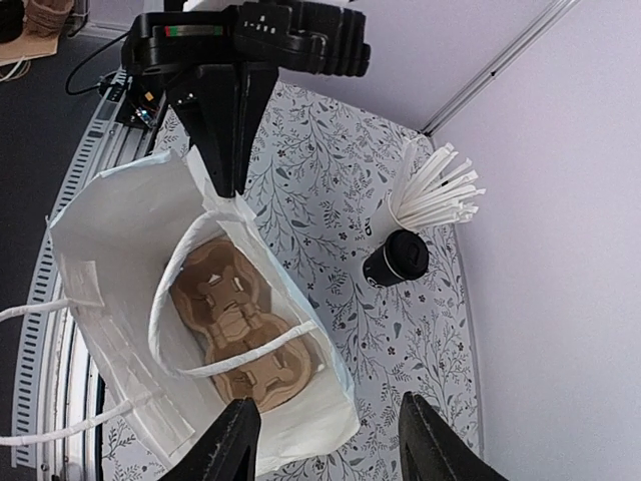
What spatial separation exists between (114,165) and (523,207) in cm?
81.7

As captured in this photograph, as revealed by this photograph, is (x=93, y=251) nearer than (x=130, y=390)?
No

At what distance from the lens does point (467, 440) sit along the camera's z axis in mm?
582

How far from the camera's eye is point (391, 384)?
56.6 centimetres

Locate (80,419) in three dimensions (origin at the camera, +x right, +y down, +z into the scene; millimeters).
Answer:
(-322, 242, 331)

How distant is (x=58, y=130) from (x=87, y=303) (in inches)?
18.64

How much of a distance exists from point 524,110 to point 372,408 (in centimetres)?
73.4

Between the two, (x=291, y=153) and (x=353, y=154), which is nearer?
(x=291, y=153)

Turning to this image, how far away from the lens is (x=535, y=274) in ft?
2.000

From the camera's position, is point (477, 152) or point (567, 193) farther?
point (477, 152)

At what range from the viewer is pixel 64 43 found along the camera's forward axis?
1.745 feet

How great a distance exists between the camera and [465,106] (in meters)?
0.873

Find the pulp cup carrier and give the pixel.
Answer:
[241, 321]

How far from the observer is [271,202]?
61.4cm

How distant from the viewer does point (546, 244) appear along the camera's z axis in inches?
23.51

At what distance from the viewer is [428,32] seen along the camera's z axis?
0.704m

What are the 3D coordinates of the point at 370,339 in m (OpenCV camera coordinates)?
(0.086, 0.180, 0.587)

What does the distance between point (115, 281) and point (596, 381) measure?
0.720 metres
